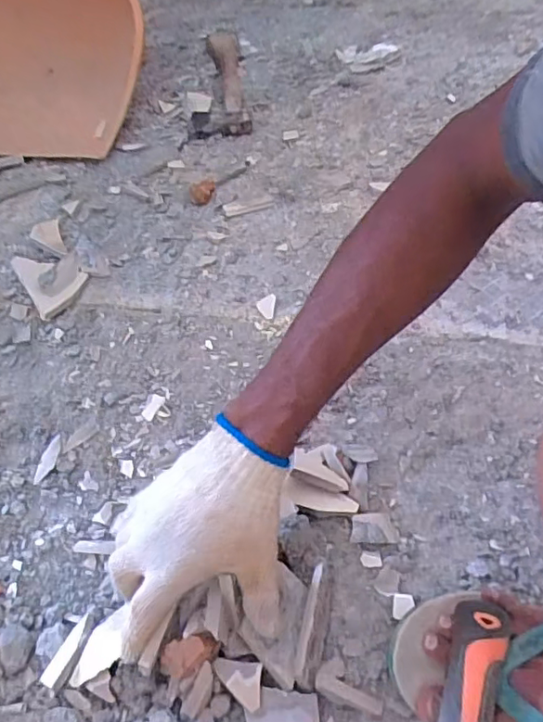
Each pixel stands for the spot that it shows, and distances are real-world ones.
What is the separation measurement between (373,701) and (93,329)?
484 millimetres

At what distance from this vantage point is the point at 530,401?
625 millimetres

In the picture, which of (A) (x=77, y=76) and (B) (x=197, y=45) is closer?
(A) (x=77, y=76)

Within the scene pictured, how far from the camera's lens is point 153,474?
55.5 centimetres

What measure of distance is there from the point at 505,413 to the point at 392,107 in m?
0.622

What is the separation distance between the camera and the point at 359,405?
2.027 ft

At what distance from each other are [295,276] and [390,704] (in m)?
0.484

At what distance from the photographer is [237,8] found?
111.3 cm

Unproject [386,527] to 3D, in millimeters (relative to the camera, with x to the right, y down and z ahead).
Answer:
(105, 154, 523)

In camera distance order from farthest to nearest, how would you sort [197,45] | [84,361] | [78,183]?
[197,45] > [78,183] > [84,361]

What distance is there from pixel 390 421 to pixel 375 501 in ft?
0.317

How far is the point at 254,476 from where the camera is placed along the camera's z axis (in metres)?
0.401

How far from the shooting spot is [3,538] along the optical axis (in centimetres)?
50.7

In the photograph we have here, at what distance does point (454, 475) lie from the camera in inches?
22.38

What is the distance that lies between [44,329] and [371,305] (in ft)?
1.418

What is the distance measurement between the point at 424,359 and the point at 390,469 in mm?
156

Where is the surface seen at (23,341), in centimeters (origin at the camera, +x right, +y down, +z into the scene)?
(-29.2, -2.3, 64.9)

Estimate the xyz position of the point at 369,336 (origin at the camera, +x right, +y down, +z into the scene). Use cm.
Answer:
(6.8, -1.6, 40.1)

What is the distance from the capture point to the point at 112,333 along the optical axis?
665 millimetres

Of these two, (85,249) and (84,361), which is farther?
(85,249)

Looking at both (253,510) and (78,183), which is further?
(78,183)

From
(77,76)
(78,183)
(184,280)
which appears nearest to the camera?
(184,280)

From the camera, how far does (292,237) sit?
78.2cm
